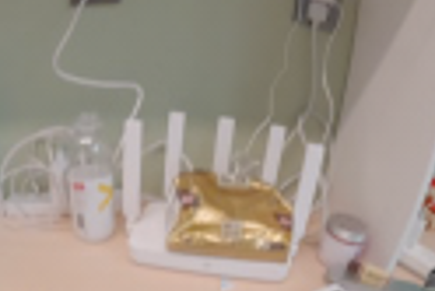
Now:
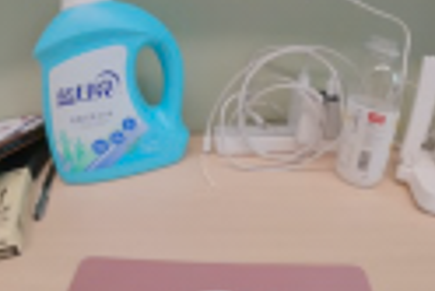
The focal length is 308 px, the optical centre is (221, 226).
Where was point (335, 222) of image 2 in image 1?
[44, 270]
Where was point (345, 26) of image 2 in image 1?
[102, 100]
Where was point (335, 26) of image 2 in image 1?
[93, 102]
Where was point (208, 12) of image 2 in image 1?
[5, 105]
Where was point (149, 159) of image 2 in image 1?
out of view
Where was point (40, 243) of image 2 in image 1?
out of view
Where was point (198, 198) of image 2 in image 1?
out of view
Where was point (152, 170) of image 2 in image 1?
out of view
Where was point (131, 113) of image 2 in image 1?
out of view
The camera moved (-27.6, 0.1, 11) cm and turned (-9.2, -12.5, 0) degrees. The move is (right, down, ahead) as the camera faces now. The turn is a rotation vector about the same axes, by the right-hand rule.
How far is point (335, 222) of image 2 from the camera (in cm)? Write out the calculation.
Same point in image 1: (44, 270)
Lens distortion: too large to triangulate
Depth: about 30.9 cm
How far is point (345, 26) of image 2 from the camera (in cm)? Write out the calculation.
Same point in image 1: (102, 100)
Lens distortion: too large to triangulate
Depth: about 34.0 cm
